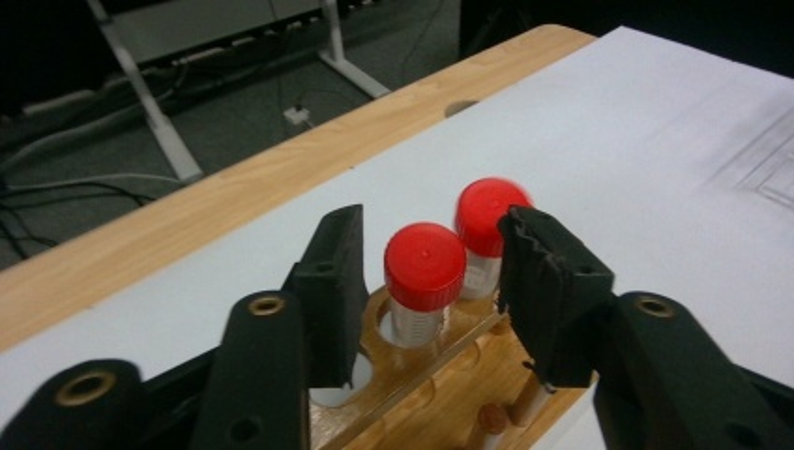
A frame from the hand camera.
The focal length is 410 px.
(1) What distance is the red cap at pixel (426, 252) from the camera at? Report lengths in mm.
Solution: around 101 mm
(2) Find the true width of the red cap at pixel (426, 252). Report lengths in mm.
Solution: around 19 mm
